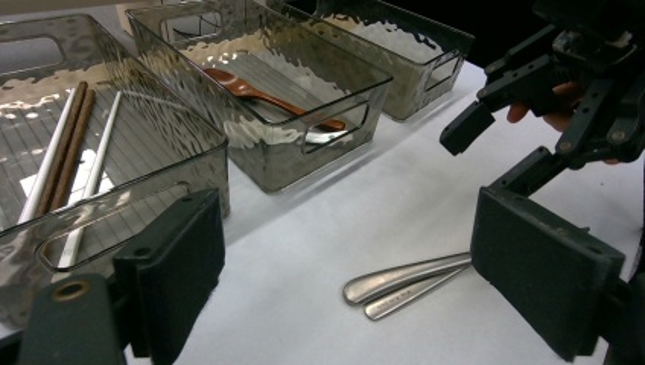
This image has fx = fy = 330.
**Distance of point 584,199 from the lens? Answer in mm. Digits only.**
352

**Distance of point 364,96 from the lens? Answer in mm. Digits only.**
300

**Distance of point 339,66 from the lens? Answer in mm. Digits only.**
366

